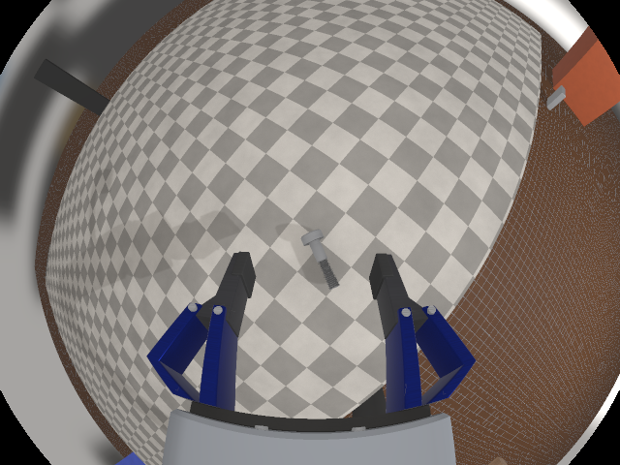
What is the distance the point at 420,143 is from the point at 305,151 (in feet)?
0.47

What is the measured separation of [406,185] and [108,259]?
1.738 ft

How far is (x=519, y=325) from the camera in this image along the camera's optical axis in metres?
0.67

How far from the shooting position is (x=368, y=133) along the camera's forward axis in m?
0.24

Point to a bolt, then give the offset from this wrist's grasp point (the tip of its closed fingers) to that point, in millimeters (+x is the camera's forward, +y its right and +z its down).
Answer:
[320,256], offset (79, 8, 2)

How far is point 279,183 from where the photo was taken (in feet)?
0.81

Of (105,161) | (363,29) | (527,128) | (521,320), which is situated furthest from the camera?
(521,320)

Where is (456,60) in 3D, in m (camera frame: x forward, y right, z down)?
(0.226, 0.253, -0.296)

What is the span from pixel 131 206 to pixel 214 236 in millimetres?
211

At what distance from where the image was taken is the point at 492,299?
2.377 feet

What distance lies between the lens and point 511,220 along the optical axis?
74.0 cm

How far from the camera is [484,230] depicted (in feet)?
0.66

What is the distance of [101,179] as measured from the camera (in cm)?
33.1

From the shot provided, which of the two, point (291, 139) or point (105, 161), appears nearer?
point (291, 139)

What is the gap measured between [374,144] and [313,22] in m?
0.31

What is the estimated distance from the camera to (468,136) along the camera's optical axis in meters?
0.21

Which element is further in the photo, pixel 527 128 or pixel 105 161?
pixel 105 161

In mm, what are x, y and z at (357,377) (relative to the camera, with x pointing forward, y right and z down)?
(209, 56, 169)
